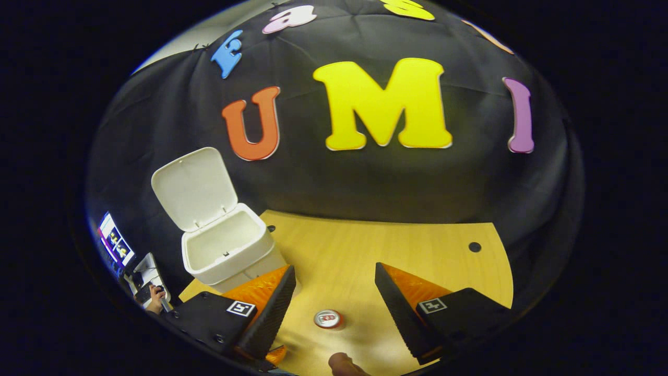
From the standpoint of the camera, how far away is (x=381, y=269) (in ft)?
0.441

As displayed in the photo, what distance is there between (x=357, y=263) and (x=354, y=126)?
476mm

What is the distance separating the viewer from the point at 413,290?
0.296 ft

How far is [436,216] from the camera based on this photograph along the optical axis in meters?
0.520

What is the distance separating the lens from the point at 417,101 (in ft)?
1.133

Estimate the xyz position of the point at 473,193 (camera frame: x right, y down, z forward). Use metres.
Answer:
(0.459, 0.004, 0.413)

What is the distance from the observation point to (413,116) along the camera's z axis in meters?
0.372

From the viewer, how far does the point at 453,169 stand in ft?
1.322

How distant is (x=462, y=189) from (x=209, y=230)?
0.741m

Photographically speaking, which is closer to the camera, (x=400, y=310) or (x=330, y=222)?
(x=400, y=310)

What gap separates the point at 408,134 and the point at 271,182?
0.540 metres

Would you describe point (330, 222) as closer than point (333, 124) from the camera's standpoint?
No

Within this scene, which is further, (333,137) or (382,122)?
(333,137)

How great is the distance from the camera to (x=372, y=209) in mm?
586

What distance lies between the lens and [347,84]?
1.246 ft

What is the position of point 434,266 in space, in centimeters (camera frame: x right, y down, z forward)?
(31.3, 26.1, 40.7)

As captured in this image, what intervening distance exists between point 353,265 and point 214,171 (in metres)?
0.500
